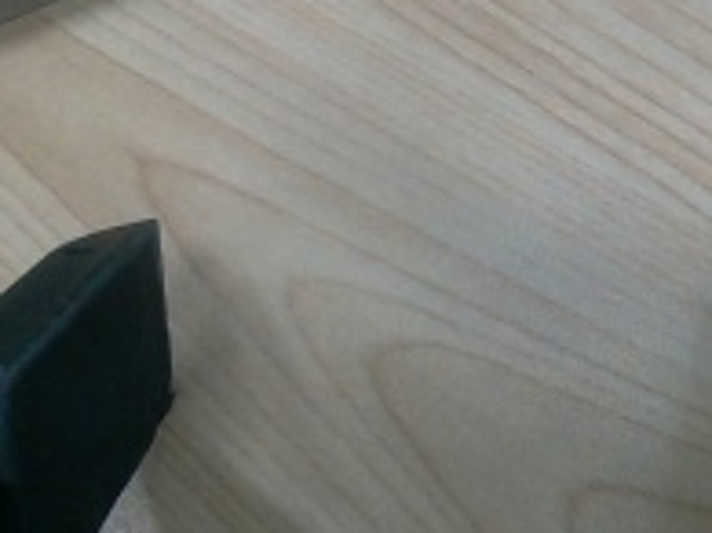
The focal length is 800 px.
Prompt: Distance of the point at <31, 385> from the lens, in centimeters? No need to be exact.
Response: approx. 6 cm

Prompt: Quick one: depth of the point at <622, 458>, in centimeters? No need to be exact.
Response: approx. 10 cm

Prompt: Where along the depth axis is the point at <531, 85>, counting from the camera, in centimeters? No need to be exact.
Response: approx. 12 cm

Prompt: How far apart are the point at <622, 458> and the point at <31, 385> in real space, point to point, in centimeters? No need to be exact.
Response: approx. 7 cm

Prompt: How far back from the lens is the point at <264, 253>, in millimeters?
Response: approx. 111 mm

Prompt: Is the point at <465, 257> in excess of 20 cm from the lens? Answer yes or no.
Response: no

